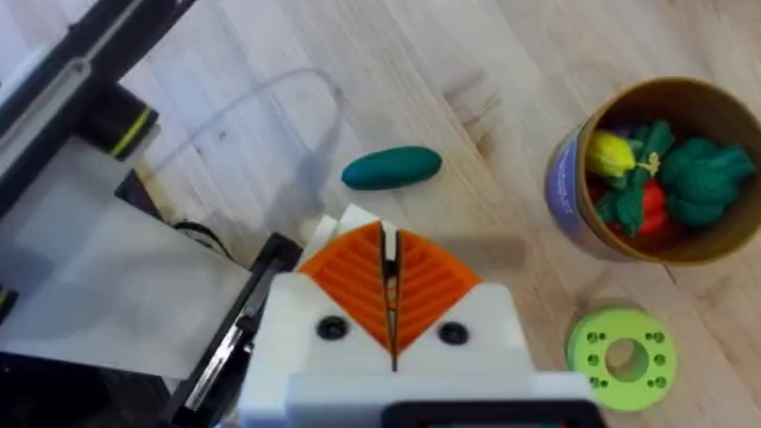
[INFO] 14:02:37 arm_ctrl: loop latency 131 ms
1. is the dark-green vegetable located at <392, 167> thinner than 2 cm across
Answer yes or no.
No
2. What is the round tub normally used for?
Holding or storing things
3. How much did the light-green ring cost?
Can't tell from the photo
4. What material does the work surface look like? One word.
Wood
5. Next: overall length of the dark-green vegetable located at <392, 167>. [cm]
8.9 cm
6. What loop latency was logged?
The logged loop latency was 131 ms.
